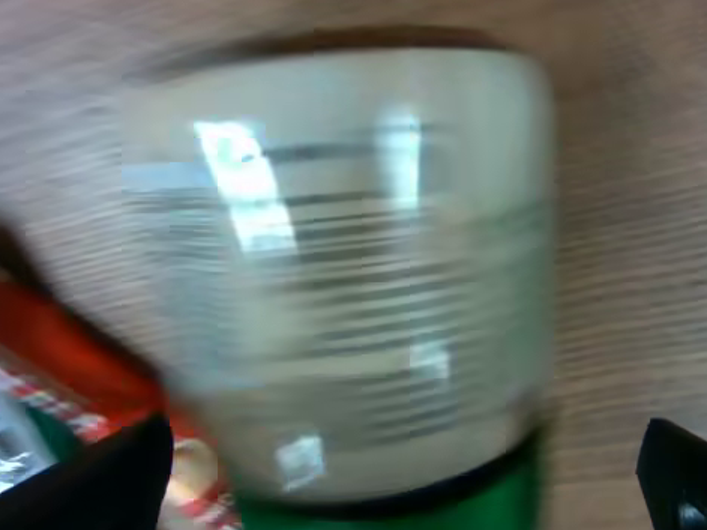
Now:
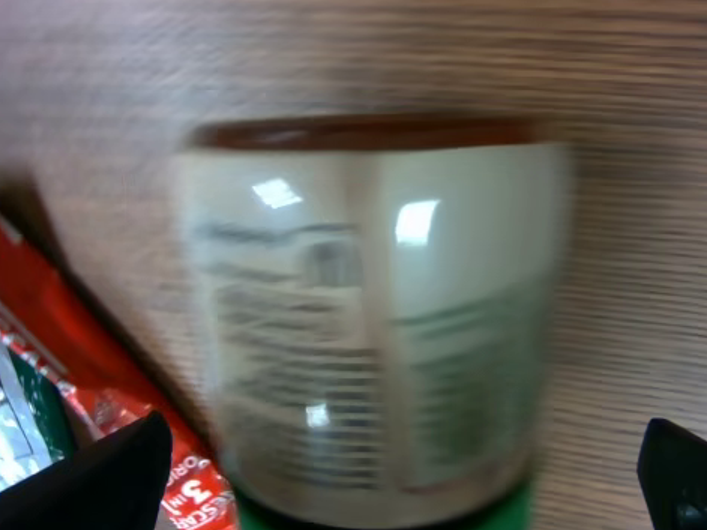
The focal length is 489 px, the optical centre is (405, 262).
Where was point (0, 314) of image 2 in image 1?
[4, 357]
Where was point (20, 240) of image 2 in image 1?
[8, 278]
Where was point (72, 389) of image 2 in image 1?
[100, 419]
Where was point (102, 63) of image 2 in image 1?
[49, 68]
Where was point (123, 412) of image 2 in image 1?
hidden
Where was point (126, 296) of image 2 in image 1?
[132, 310]
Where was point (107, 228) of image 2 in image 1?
[95, 242]
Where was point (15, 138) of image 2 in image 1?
out of view
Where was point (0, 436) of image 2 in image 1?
hidden
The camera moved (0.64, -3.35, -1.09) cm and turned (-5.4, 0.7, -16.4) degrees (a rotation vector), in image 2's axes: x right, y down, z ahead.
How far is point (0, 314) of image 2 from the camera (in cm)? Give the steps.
In image 1: (4, 357)
Lens distortion: small
Corrected for the turn = (4, 357) rotated by (5.4, -0.7, 16.4) degrees = (-9, 193)
Parallax in y = 193 - 314 = -121 px
Pixels from centre = 193 - 262 = -69 px
Depth = (focal length · move down - pixels from centre · move ahead) / parallax = (489 · (-3.35) - (-69) · (-1.09)) / (-121) = (-1638.15 - 75.21) / (-121) = -1713.36 / (-121) = 14.2 cm
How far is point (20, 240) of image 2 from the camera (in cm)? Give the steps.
In image 1: (8, 278)
Lens distortion: small
Corrected for the turn = (8, 278) rotated by (5.4, -0.7, 16.4) degrees = (12, 116)
Parallax in y = 116 - 240 = -124 px
Pixels from centre = 116 - 262 = -146 px
Depth = (focal length · move down - pixels from centre · move ahead) / parallax = (489 · (-3.35) - (-146) · (-1.09)) / (-124) = (-1638.15 - 159.14) / (-124) = -1797.29 / (-124) = 14.5 cm
